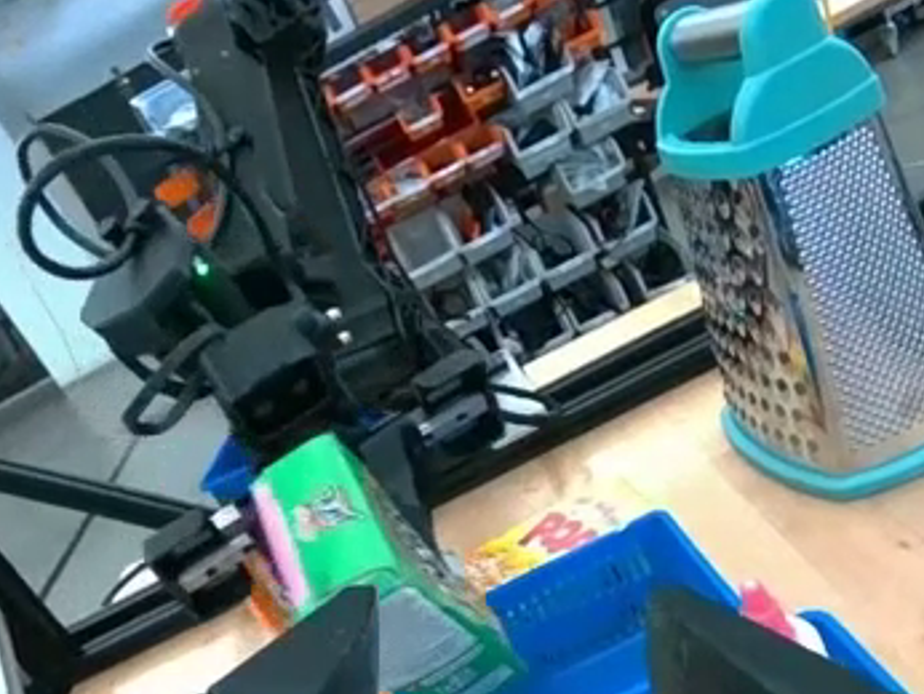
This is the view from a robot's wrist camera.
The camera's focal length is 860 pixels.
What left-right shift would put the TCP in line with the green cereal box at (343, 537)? 3.9 centimeters to the left
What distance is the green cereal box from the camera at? 29.2 centimeters
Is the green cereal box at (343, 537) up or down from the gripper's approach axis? down
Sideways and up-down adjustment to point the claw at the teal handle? 15.4 centimeters to the right; 8.0 centimeters up
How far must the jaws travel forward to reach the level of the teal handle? 31.8 centimeters
